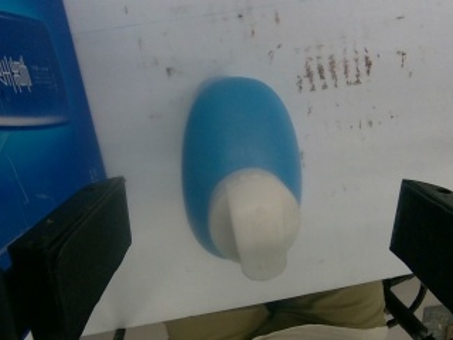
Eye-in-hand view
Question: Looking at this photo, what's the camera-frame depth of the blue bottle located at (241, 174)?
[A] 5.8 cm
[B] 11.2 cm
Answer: B

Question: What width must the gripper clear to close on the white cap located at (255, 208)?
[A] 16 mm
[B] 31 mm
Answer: B

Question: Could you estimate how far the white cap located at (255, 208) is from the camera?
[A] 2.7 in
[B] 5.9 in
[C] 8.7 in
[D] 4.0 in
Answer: D

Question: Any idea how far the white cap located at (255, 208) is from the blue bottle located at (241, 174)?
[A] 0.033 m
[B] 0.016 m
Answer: B

